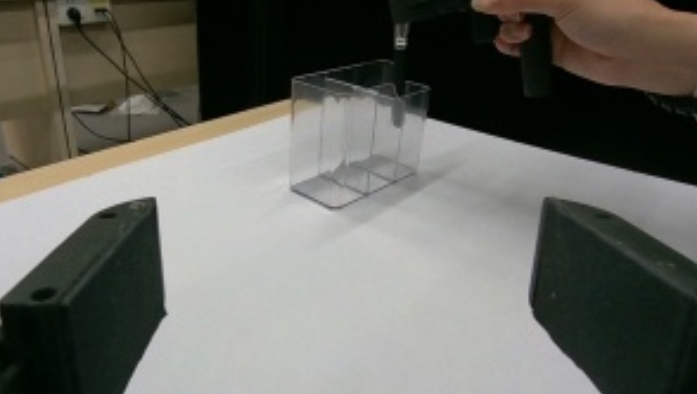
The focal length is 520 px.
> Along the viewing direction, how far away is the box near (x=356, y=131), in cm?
42.1 cm
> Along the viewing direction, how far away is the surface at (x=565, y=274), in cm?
10.1 cm
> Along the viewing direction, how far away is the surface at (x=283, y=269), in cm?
35.4 cm
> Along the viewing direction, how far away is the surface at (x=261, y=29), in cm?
147.6 cm
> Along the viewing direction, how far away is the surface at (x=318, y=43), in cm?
140.9 cm
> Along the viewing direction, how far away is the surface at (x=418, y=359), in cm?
29.0 cm
